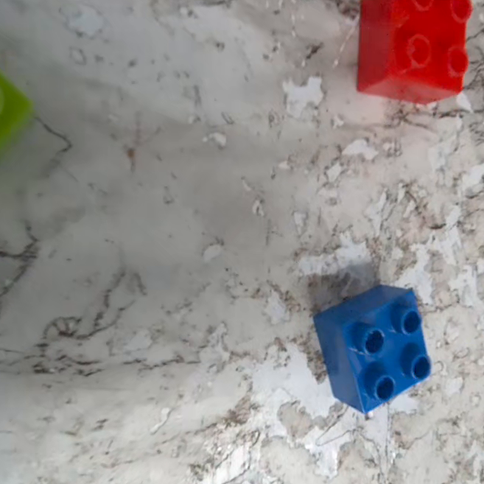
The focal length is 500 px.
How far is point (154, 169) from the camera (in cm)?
14.8
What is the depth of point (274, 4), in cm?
15.9
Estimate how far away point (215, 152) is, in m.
0.16
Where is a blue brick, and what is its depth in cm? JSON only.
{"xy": [369, 331], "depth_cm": 16.1}
